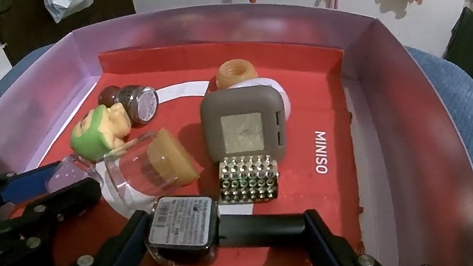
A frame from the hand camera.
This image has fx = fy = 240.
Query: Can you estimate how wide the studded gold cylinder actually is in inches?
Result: 1.2
